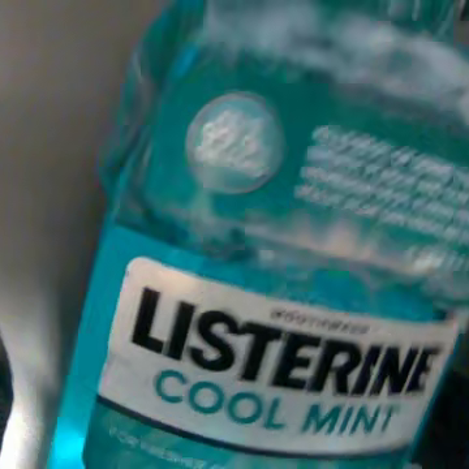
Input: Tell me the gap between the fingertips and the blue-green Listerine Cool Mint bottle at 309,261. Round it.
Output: approx 0.05 metres
